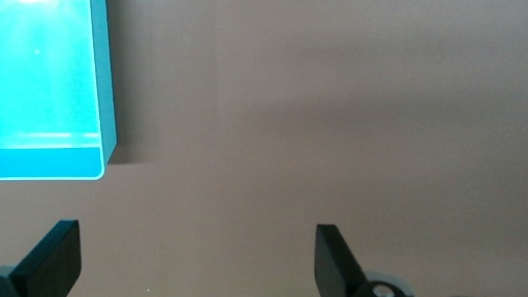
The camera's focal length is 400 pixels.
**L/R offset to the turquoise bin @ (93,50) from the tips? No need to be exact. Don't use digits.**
left by one hundred fifty-five millimetres

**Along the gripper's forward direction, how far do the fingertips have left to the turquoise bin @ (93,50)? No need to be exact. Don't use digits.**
three hundred fifty-three millimetres

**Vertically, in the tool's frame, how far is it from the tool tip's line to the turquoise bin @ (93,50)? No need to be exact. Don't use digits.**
up by eighty-nine millimetres

